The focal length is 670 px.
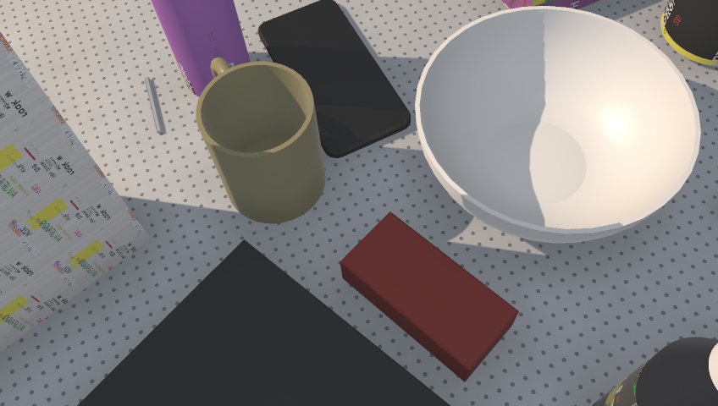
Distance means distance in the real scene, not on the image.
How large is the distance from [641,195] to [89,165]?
1.113ft

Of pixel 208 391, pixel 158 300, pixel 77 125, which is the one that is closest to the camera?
pixel 208 391

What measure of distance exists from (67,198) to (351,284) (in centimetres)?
18.0

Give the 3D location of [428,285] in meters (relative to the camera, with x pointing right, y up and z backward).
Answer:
(0.042, -0.050, -0.408)

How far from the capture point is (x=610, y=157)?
18.52 inches

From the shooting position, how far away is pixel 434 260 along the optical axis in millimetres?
416

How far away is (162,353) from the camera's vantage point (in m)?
0.400

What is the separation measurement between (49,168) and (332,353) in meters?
0.188

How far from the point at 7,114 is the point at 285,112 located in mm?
191

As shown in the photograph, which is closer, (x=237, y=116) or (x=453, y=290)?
(x=453, y=290)

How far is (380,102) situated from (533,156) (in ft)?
0.392

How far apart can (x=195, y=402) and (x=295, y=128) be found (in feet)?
0.652

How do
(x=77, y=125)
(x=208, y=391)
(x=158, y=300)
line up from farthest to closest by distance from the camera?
(x=77, y=125), (x=158, y=300), (x=208, y=391)

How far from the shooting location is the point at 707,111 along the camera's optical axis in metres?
0.497

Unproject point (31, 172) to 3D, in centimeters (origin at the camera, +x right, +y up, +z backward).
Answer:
(-17.0, 1.6, -34.7)

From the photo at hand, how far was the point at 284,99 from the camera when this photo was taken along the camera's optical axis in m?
0.451

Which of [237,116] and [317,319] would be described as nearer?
[317,319]

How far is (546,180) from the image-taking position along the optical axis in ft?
1.540

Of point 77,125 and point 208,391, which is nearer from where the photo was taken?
point 208,391

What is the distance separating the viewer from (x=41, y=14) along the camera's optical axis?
0.572 m

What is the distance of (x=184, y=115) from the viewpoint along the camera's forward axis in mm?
515

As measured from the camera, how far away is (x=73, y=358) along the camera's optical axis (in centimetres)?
42.6

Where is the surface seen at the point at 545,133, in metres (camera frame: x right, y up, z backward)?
(0.137, 0.051, -0.488)
